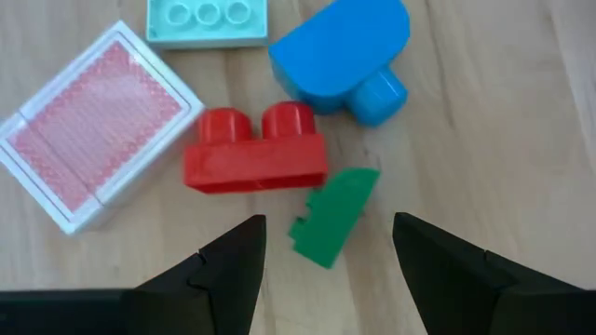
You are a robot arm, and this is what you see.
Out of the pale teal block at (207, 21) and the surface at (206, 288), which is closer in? The surface at (206, 288).
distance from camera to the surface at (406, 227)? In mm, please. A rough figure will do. 93 mm.
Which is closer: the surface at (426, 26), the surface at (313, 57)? The surface at (313, 57).
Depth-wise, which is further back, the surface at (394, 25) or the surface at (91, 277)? The surface at (91, 277).
